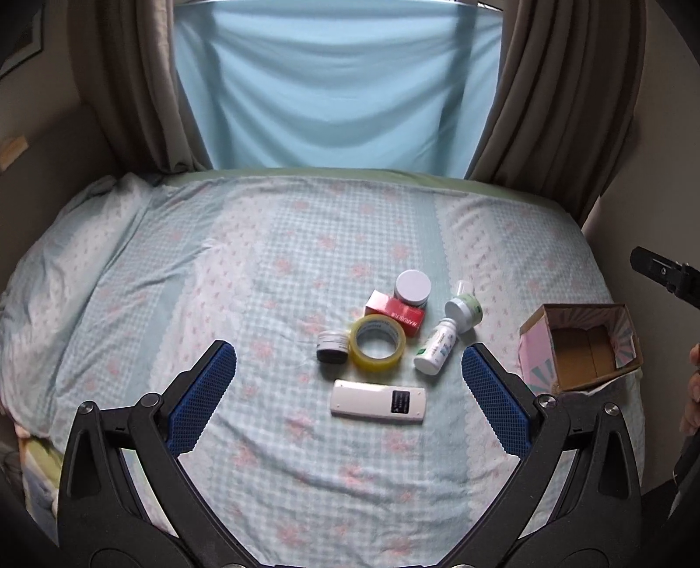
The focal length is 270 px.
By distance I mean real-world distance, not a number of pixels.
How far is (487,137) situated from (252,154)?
0.937 metres

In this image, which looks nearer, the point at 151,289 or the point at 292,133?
the point at 151,289

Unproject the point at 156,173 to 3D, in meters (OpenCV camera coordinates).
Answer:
(-0.767, -0.370, 0.820)

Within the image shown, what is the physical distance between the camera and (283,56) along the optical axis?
28.50 inches

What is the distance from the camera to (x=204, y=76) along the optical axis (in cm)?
74.4

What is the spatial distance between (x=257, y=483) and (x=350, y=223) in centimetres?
60.5

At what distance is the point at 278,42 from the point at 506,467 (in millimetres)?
1314

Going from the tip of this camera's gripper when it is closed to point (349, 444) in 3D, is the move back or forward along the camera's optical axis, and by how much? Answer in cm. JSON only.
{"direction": "forward", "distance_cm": 23.4}

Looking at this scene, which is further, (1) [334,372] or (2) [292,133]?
(2) [292,133]

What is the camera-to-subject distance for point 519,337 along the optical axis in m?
0.484

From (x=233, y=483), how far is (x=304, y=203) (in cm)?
67.5

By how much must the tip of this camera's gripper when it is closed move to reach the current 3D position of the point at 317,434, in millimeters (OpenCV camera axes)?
(-53, 236, 243)

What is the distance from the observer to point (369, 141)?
3.230 ft

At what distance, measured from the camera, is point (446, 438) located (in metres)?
0.369

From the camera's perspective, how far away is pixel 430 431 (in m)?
0.379

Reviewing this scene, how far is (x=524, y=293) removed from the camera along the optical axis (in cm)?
54.9

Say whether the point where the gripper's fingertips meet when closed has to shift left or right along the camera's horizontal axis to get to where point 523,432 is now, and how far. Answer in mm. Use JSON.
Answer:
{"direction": "right", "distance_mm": 53}

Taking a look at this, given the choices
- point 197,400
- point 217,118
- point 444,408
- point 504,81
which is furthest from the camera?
point 217,118

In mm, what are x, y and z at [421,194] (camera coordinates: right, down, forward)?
(207, -212, 750)

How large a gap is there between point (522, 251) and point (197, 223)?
0.909 m

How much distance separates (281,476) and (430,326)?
0.390 metres

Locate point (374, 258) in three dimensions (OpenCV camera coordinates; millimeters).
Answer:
(55, -20, 608)

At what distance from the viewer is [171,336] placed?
1.518ft

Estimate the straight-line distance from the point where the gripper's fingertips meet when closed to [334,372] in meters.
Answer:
0.352

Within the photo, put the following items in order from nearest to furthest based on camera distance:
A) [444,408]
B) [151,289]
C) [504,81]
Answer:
[444,408]
[151,289]
[504,81]

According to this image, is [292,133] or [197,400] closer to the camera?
[197,400]

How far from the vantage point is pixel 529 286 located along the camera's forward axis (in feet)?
1.844
